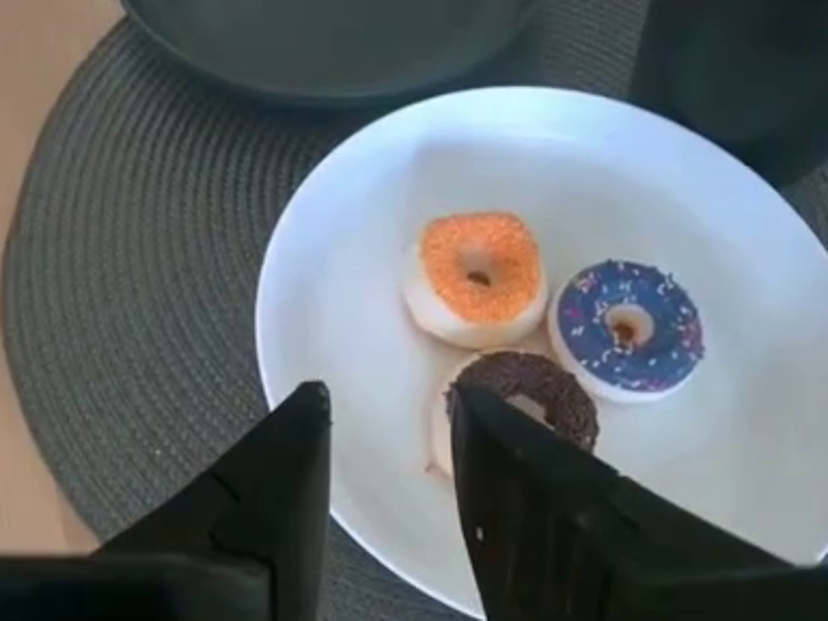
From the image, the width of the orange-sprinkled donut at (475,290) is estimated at 4.6 centimeters.
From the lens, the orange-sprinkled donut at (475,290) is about 22.8 centimeters away.
